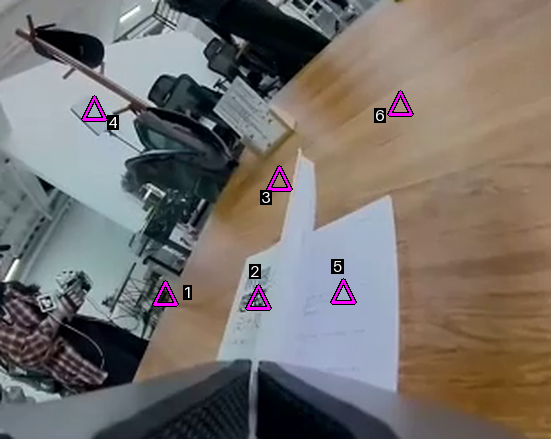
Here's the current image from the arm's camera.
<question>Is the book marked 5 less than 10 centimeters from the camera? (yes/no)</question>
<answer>No.</answer>
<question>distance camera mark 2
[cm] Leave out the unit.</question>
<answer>25.9</answer>
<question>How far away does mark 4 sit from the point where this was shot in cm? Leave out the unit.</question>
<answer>226.8</answer>
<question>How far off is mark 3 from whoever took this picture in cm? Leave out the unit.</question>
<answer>40.7</answer>
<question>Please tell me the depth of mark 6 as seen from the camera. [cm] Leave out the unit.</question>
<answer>25.6</answer>
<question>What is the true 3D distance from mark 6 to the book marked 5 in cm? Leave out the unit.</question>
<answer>20.4</answer>
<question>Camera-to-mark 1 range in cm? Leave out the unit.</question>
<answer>368.9</answer>
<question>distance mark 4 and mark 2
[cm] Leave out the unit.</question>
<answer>297.4</answer>
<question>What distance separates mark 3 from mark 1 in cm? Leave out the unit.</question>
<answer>385.9</answer>
